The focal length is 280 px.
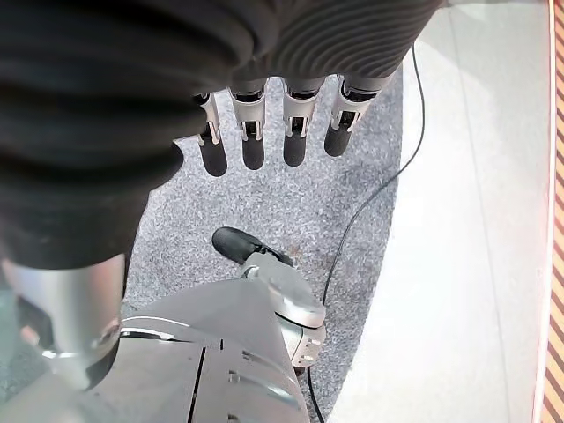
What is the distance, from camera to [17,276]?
5.5 centimetres

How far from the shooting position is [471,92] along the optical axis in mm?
761

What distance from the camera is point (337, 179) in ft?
2.232

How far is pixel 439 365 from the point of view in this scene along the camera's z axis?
0.638 meters

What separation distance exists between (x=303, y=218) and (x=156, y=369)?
55.9cm

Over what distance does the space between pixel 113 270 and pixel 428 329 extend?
734 millimetres

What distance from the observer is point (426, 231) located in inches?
26.53

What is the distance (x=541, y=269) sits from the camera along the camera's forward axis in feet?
2.219

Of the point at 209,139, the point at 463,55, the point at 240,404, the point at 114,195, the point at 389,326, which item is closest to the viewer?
the point at 114,195

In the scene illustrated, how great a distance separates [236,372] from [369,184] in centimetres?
63.1

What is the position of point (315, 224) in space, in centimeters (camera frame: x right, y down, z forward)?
(10.7, -0.6, 65.8)

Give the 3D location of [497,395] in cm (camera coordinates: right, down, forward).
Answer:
(52.5, 38.9, 64.1)

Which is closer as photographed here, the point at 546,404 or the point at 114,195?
the point at 114,195

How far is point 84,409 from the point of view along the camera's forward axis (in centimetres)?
9.7

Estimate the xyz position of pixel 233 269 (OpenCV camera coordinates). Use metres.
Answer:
(-0.085, 0.097, 0.637)

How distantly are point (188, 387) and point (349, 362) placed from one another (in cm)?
60.2

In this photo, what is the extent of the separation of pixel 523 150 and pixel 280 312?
85.0 centimetres

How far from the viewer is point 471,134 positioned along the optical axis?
73.7 centimetres

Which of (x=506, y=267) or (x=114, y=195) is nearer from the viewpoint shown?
(x=114, y=195)

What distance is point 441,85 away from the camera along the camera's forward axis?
0.755 m

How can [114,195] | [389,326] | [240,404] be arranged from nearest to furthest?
[114,195]
[240,404]
[389,326]

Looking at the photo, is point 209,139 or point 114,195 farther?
point 209,139
